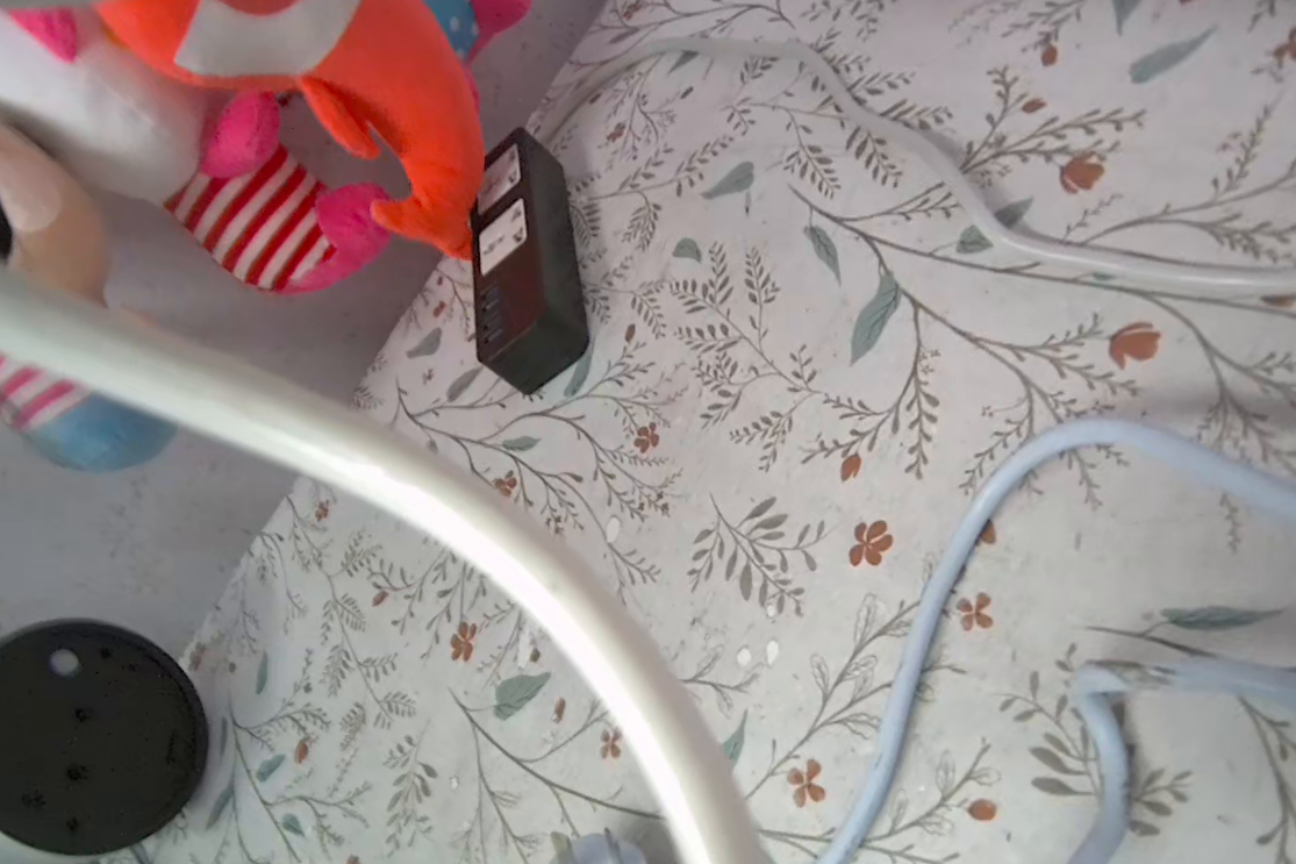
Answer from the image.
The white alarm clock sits 14.7 inches from the camera.
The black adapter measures 2.3 inches across.
